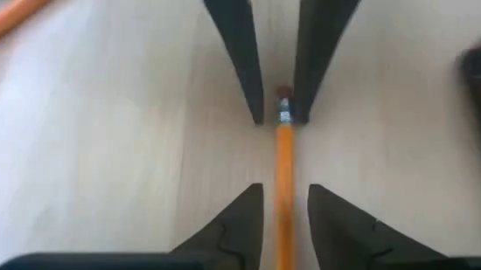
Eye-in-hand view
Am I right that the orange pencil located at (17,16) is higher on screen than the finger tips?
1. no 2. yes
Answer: 2
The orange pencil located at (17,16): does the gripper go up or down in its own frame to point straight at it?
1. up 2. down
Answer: 1
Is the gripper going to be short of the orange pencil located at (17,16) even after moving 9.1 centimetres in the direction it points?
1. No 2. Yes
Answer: 1
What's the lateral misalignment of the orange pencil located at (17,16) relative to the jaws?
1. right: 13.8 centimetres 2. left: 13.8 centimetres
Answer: 2
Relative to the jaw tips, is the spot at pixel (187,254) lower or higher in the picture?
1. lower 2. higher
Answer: 1
